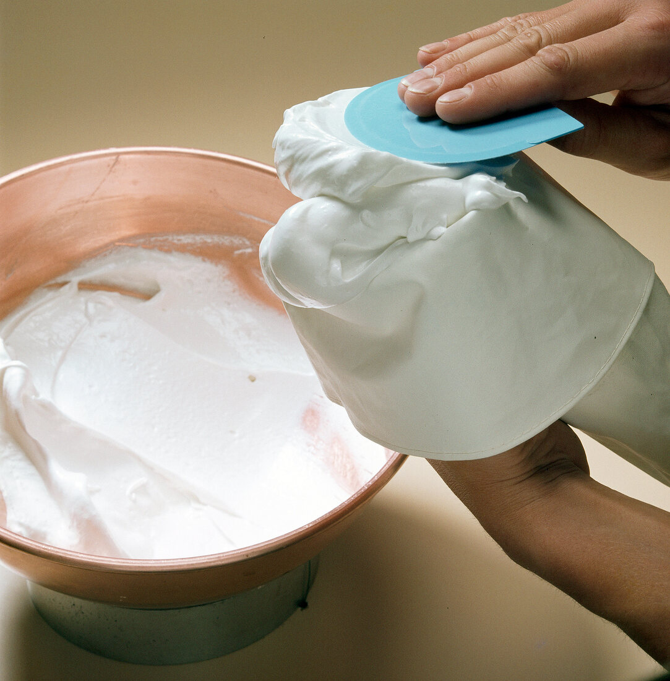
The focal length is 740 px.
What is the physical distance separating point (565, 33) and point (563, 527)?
340 mm

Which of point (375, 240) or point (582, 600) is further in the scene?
point (582, 600)

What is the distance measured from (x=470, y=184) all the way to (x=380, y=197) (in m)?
0.05

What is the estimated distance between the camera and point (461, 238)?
1.22ft

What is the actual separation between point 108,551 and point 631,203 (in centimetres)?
92

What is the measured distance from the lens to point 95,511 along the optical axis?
59cm

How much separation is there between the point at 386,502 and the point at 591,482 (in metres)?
0.28

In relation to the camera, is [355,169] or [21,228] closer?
[355,169]

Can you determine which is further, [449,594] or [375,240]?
[449,594]

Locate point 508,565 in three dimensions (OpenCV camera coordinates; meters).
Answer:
(0.17, 0.22, 0.72)

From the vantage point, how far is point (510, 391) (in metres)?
0.41

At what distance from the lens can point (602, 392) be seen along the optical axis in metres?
0.45

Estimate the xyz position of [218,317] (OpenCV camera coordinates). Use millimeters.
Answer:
(-131, -25, 840)

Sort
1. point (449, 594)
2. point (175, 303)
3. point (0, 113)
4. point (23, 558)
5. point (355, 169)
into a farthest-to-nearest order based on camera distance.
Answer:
1. point (0, 113)
2. point (175, 303)
3. point (449, 594)
4. point (23, 558)
5. point (355, 169)

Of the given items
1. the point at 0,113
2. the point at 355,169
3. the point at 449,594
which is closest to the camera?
the point at 355,169

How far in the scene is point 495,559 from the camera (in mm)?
723

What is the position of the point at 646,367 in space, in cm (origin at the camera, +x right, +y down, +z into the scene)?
(19, 2, 45)

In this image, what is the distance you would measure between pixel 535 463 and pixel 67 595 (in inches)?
14.4

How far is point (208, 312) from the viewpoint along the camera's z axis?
84 centimetres

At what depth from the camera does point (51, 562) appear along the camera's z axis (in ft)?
1.50

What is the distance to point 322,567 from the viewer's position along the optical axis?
698 millimetres

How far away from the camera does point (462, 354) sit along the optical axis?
40 centimetres

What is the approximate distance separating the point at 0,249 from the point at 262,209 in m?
0.27
